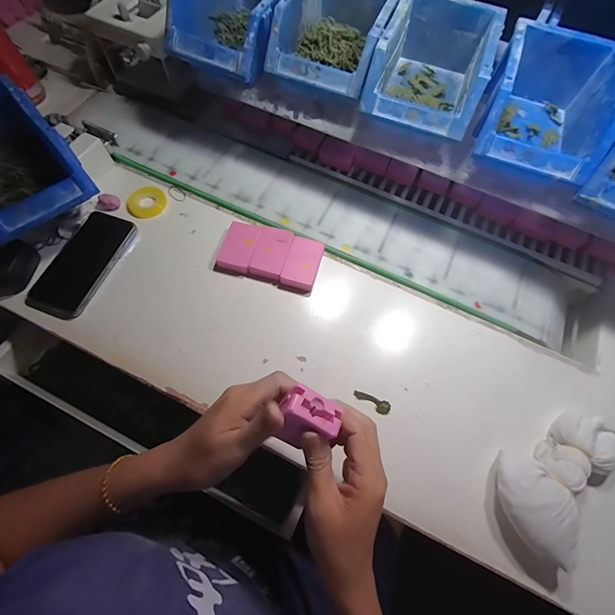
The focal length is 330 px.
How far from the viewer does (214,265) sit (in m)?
0.448

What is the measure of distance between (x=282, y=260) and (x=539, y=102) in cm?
40.2

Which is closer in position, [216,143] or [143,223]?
[143,223]

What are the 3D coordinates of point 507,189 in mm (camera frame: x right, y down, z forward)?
(236, -139, 387)

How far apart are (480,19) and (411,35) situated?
84 millimetres

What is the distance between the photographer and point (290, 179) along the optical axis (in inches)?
19.94

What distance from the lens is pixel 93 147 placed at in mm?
470

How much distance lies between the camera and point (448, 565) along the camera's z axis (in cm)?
91.1

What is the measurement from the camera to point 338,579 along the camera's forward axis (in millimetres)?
232

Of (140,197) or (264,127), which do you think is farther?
(264,127)

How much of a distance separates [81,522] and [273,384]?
19.4 cm

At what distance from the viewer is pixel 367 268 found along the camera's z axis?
453 mm

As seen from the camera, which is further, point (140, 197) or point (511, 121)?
point (140, 197)

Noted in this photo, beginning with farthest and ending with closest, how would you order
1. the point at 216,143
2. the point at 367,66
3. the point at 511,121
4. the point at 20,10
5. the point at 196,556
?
the point at 20,10 > the point at 216,143 > the point at 511,121 > the point at 367,66 > the point at 196,556

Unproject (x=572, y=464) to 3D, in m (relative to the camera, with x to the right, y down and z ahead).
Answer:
(0.270, 0.160, 0.332)

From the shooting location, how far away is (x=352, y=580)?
234 millimetres

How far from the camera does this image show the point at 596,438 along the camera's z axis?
0.356m

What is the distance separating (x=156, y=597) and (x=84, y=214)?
18.10 inches

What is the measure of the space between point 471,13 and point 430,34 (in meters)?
0.050

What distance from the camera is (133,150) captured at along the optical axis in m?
0.515

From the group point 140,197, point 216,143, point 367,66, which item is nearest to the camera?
point 367,66

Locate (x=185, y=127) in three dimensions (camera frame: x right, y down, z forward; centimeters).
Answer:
(-19.8, -29.2, 53.2)

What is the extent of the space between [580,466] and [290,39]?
1.931 feet
